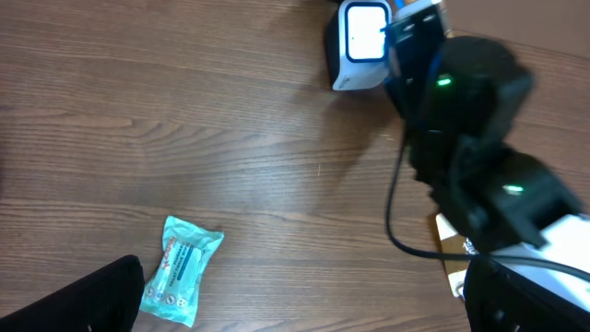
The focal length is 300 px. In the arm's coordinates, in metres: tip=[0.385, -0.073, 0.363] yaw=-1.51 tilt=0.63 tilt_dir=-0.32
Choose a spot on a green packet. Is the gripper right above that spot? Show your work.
Green packet: pixel (191, 243)
Going straight down, the gripper lands at: (230, 219)
Gap right in the picture ~ -0.053 m
Gap up in the picture ~ -0.033 m
Picture right, in the arm's axes = (cos(yaw), sin(yaw)) = (cos(-1.51), sin(-1.51)) = (0.061, -0.998)
Picture up, in the arm's axes = (-sin(yaw), cos(yaw)) = (0.998, 0.061)
Move = gap right * picture right + gap up * picture up = -0.053 * (0.061, -0.998) + (-0.033) * (0.998, 0.061) = (-0.036, 0.051) m
Goal = tip + move = (0.385, -0.073) + (-0.036, 0.051) = (0.349, -0.022) m
Length of the move = sqrt((-0.036)**2 + 0.051**2) = 0.062 m
Lined up (within 0.02 m)? 0.062 >= 0.02, so no
